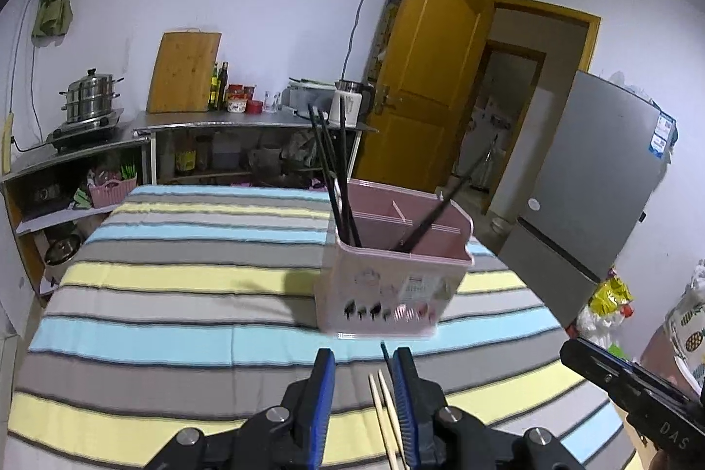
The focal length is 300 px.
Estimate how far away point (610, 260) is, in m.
0.893
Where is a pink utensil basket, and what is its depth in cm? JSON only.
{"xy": [370, 290], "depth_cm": 29.4}
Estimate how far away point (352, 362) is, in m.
0.296
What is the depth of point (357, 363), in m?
0.296
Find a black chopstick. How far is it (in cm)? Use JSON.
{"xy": [408, 242], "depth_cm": 29.1}
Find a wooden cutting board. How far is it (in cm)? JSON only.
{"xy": [180, 84], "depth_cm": 102.9}
